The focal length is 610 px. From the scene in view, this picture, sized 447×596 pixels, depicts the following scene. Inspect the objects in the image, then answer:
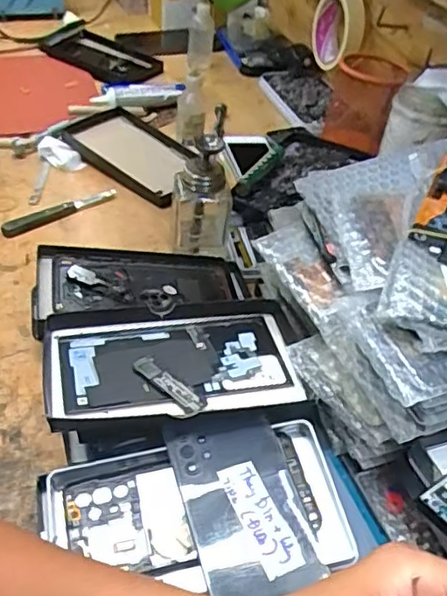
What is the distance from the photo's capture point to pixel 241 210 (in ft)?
2.180

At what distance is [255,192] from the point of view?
667 millimetres

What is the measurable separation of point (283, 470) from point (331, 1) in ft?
2.172

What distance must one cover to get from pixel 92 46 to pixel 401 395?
81.7cm

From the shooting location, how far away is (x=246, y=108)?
33.43 inches

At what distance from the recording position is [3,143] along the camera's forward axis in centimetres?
72.4

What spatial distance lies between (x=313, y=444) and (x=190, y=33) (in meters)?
0.761

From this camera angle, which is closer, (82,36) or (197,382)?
(197,382)

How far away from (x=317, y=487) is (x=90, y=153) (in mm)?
498

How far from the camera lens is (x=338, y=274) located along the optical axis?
0.422 m

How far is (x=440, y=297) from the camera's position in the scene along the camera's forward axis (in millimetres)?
358

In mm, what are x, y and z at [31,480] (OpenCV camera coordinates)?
(-134, 127, 402)

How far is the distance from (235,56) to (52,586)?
0.901 metres

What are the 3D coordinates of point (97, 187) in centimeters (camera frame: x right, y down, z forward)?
(-14.2, -12.1, 68.8)

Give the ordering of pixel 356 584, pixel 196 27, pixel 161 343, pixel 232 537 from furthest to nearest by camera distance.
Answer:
pixel 196 27 > pixel 161 343 > pixel 232 537 > pixel 356 584

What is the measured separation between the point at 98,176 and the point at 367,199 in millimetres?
374

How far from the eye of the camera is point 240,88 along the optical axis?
899 mm

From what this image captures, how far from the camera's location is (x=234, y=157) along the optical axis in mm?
788

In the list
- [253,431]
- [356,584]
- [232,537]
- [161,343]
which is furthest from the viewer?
[161,343]

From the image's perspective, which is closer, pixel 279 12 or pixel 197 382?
pixel 197 382

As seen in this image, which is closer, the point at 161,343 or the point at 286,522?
the point at 286,522

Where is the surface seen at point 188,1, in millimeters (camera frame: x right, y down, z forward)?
(-57, -446, 985)

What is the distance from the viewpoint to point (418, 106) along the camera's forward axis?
0.654 meters
